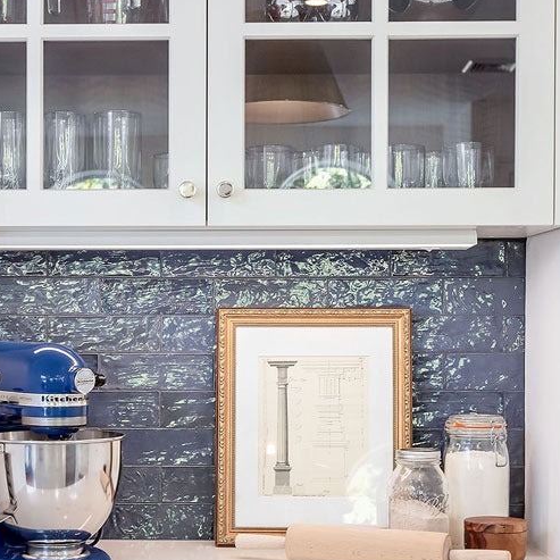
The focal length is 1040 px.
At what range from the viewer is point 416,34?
70.4 inches

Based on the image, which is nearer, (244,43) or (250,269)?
(244,43)

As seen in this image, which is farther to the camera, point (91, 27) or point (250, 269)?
point (250, 269)

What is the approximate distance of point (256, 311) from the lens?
2.04 m

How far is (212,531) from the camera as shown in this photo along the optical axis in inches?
81.3

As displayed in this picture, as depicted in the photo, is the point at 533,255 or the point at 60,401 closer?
the point at 60,401

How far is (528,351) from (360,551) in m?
0.58

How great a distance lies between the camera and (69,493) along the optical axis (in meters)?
1.68

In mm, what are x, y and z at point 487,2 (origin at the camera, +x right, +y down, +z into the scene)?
(351, -468, 1802)

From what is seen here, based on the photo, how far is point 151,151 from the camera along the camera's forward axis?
69.7 inches

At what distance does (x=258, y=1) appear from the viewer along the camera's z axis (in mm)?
1784

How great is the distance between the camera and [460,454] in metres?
1.94

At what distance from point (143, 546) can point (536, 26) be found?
46.6 inches

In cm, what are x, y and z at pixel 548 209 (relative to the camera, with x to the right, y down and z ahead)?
(45, -12, 178)

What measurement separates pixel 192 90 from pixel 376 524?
899 millimetres

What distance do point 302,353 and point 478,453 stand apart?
387 mm

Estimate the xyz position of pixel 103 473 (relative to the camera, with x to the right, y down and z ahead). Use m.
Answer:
(-0.29, 0.32, 1.72)

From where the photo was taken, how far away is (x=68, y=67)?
5.83 feet

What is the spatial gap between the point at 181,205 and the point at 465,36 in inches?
22.0

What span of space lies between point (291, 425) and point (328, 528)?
0.96 feet

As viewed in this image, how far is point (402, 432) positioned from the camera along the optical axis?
2035 millimetres
